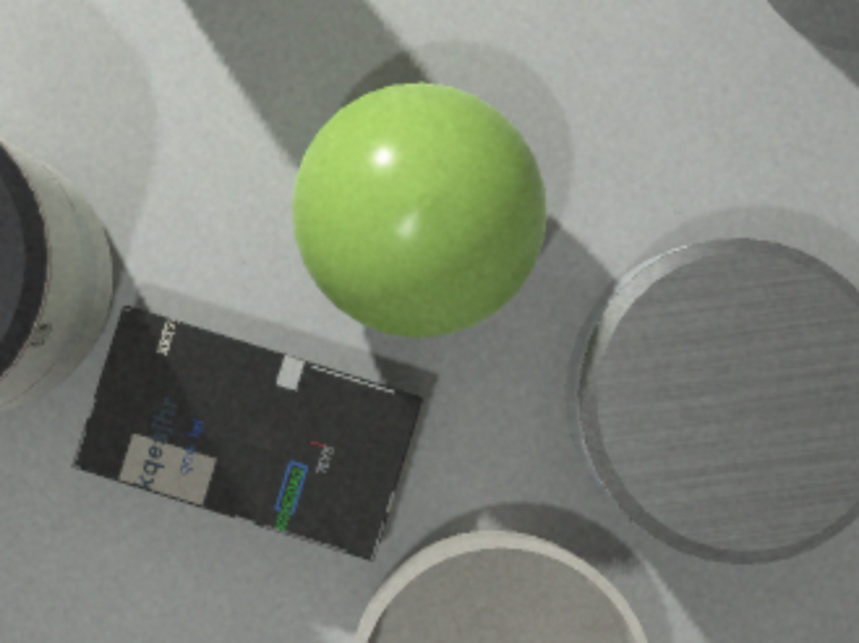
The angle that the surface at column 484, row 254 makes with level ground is 37 degrees.
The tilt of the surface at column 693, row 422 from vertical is 90 degrees.
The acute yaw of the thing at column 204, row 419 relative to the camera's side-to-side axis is 17 degrees.
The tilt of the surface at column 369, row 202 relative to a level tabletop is 24 degrees.
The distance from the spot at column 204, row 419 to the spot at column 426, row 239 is 0.084 m.
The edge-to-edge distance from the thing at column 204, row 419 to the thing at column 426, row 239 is 0.015 m.
